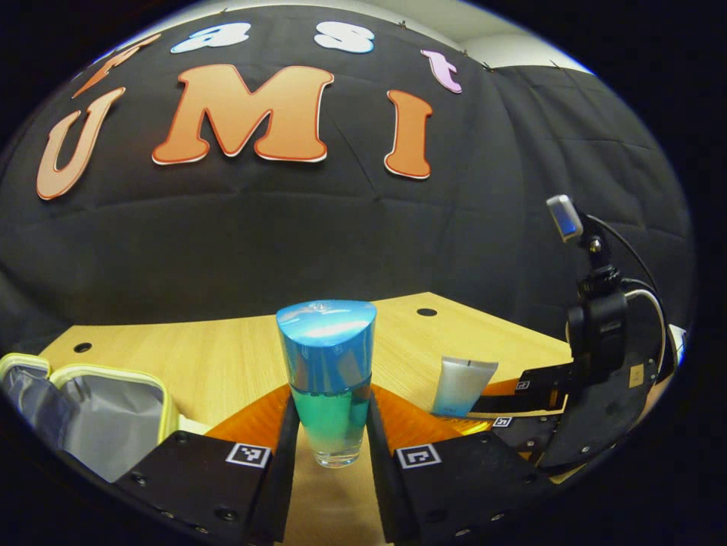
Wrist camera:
The camera is separated from the tube at pixel (462, 384) by 196 mm.
Relative to the camera, the spot at (226, 390) sits at a depth of 269 mm.
The spot at (174, 340) appears at a camera distance of 368 mm.
Of the spot at (497, 377) and the spot at (211, 322), the shallower in depth is the spot at (497, 377).
